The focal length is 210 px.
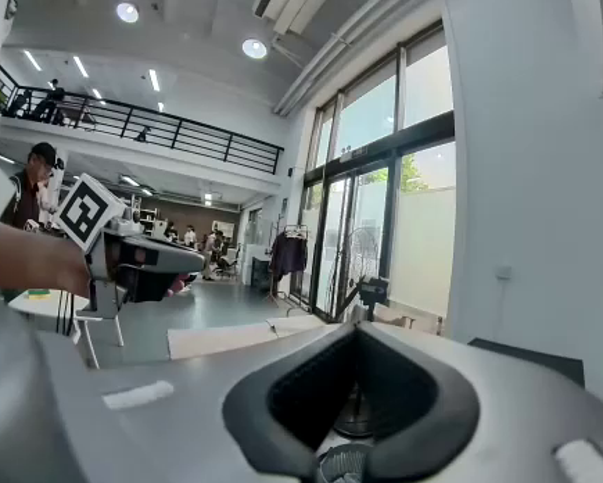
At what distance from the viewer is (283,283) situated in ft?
14.846

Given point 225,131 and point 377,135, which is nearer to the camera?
point 377,135

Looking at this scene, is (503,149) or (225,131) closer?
(503,149)

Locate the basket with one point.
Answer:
(341, 478)

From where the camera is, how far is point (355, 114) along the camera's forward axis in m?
3.187

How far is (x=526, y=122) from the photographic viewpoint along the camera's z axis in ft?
2.402

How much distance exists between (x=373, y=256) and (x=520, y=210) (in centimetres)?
173.8

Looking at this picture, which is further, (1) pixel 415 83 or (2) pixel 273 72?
(2) pixel 273 72

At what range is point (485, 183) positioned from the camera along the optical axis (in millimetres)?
1038

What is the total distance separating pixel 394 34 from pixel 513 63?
2203 mm

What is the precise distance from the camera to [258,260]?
15.943 feet

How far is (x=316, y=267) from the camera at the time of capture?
365.3 centimetres

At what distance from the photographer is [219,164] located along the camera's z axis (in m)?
4.687

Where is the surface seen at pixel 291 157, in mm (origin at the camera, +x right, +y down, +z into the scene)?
(-277, -1931, 4707)

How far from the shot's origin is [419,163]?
6.389ft

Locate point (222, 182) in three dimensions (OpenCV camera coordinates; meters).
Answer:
(-1.873, -1.330, 4.824)

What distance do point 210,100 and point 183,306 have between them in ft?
15.040

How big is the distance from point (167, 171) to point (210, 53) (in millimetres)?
3099
